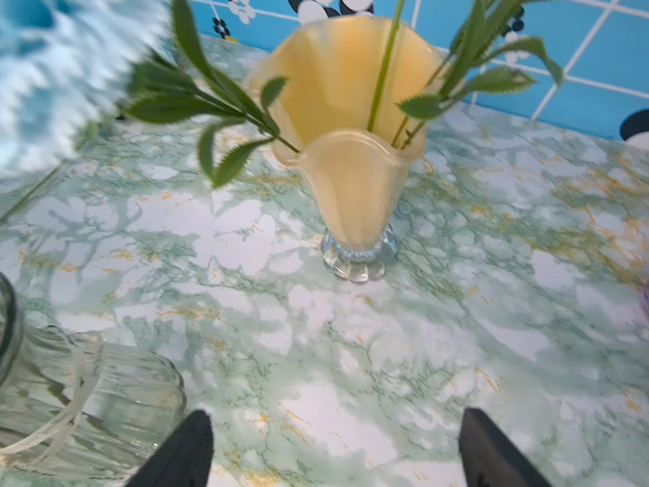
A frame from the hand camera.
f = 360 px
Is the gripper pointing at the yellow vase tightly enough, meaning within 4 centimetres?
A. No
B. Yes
B.
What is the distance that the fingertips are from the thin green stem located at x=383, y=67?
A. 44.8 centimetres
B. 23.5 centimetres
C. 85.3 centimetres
B.
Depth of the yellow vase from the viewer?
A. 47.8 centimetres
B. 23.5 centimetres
B.
